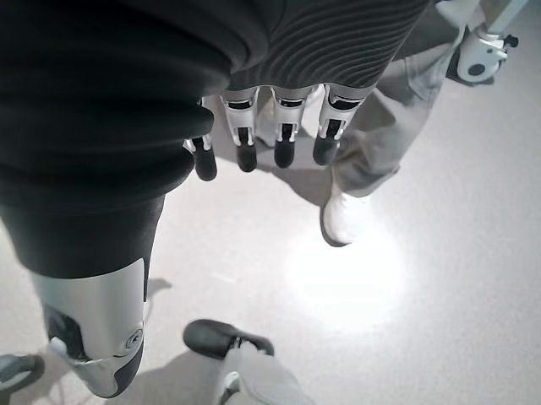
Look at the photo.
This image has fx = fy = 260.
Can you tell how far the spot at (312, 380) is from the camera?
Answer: In this image, the depth of the spot at (312, 380) is roughly 49.7cm.
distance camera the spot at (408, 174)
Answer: From the viewpoint of this photo, the spot at (408, 174) is 60.7cm away.
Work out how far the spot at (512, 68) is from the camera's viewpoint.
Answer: From where the picture was taken, the spot at (512, 68) is about 72.9cm away.
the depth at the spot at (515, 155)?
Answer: Along the camera's viewing axis, the spot at (515, 155) is 64.2cm out.
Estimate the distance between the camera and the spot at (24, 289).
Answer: Measured from the camera, the spot at (24, 289) is 54.6cm away.
